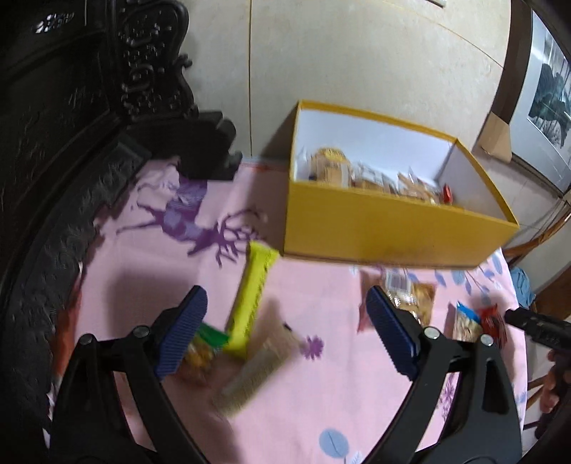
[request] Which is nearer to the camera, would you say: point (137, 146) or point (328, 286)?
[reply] point (328, 286)
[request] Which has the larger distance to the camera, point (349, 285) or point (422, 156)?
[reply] point (422, 156)
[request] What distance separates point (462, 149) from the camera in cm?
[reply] 29.2 centimetres
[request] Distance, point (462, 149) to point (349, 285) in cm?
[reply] 33.8 centimetres
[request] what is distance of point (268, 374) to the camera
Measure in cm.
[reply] 16.3 centimetres
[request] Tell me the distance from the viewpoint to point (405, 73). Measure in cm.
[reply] 25.2 centimetres
